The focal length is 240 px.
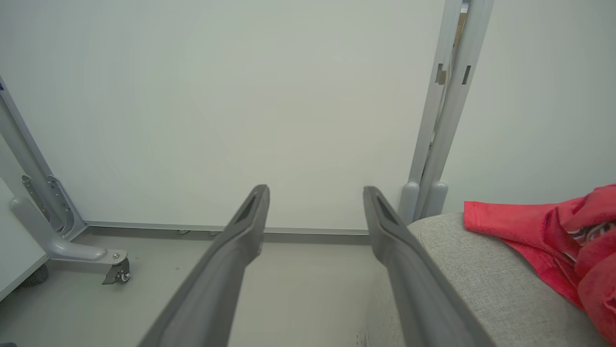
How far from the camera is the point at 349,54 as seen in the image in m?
0.455

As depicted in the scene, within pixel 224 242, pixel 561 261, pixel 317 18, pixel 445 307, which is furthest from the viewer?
pixel 317 18

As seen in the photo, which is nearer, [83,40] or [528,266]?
[528,266]

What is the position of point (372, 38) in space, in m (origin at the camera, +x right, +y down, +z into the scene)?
(0.124, -0.289, 0.439)

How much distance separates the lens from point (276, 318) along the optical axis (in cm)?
55.1

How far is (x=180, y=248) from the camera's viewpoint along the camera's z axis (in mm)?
744

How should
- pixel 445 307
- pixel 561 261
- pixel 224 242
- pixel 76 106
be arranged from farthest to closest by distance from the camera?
pixel 76 106 > pixel 561 261 > pixel 224 242 > pixel 445 307

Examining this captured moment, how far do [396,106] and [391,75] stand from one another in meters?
0.064

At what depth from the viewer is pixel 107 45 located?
0.467 meters

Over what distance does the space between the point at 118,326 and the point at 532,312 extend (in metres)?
0.756

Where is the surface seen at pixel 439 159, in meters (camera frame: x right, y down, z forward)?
(0.313, -0.076, 0.551)

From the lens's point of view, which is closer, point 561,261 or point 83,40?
point 561,261

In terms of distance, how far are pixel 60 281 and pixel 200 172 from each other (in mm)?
528

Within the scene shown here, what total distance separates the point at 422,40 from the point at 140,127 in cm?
64.5

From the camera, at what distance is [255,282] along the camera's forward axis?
0.634 m

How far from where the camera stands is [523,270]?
218 millimetres

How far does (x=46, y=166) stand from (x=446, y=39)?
41.10 inches

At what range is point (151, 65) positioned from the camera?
48.5cm

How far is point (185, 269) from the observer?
67.3 cm

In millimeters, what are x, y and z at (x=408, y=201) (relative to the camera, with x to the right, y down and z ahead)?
(260, 26, 600)

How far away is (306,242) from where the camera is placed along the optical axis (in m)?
0.751

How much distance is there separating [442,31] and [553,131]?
1.147 ft

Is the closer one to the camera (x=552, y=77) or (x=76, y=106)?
(x=552, y=77)
